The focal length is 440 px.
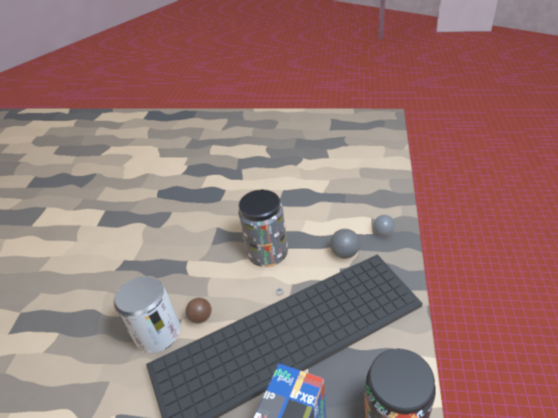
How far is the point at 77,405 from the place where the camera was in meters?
0.678

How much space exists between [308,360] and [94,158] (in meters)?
0.800

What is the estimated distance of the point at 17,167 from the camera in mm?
1174

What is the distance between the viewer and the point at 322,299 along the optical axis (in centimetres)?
75.3

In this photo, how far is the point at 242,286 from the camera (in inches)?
31.92

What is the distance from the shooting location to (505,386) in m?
1.293

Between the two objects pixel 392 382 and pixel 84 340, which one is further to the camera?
pixel 84 340

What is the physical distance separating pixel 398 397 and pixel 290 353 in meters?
0.215

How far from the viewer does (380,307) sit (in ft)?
2.391

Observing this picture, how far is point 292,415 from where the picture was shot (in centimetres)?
50.9

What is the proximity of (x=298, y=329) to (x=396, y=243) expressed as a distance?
0.272 metres

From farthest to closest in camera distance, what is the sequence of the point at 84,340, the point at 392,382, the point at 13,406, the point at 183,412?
the point at 84,340
the point at 13,406
the point at 183,412
the point at 392,382

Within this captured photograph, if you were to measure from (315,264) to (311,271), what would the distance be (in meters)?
0.019

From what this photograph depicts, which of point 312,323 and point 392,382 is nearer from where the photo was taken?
point 392,382

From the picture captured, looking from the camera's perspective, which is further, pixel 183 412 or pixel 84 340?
pixel 84 340

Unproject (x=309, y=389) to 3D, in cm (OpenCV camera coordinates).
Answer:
(3.7, 21.6, 53.0)

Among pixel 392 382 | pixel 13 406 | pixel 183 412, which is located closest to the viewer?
pixel 392 382

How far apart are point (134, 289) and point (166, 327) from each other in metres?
0.076

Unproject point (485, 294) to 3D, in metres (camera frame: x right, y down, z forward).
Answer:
(0.739, 0.306, 1.542)

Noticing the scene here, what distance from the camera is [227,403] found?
0.638m

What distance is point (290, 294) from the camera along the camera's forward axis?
785mm

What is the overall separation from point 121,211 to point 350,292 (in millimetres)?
547

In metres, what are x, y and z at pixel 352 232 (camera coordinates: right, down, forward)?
(0.135, 0.044, 0.809)
